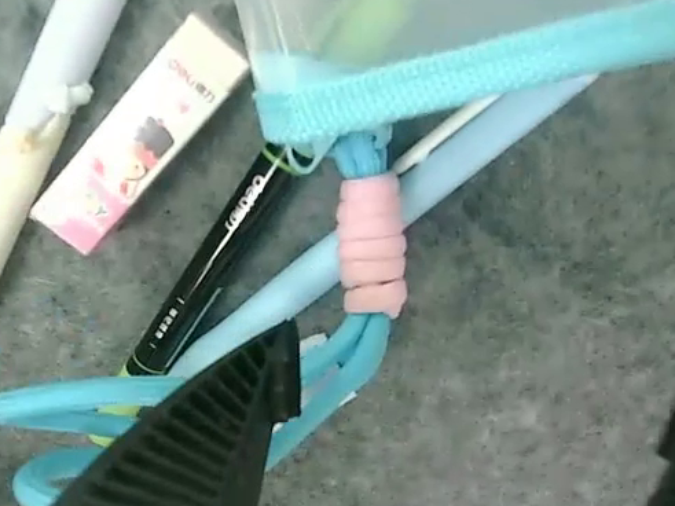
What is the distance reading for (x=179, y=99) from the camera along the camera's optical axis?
132 mm

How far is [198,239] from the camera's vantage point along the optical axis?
0.158 metres

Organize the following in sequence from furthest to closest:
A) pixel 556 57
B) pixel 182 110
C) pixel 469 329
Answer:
1. pixel 469 329
2. pixel 182 110
3. pixel 556 57

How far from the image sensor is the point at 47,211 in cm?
14.2

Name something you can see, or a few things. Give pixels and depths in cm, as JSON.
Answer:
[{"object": "black-and-green pen", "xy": [208, 275], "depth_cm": 15.5}]

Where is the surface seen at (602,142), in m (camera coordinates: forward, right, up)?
(0.148, 0.064, 0.027)

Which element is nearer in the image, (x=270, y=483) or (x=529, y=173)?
(x=529, y=173)

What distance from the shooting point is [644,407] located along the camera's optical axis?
17.7cm

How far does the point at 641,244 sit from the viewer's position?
0.516 feet

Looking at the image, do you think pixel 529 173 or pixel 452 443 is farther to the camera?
pixel 452 443

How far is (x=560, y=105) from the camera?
5.62 inches

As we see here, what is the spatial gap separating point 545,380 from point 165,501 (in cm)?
12.0

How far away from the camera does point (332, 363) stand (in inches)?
5.27

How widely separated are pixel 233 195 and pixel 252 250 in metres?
0.016

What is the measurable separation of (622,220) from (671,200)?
1.3cm

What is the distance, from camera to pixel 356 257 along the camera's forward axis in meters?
0.129

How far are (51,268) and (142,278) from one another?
0.023 m

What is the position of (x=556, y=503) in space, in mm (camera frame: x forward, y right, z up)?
(188, 66, -76)
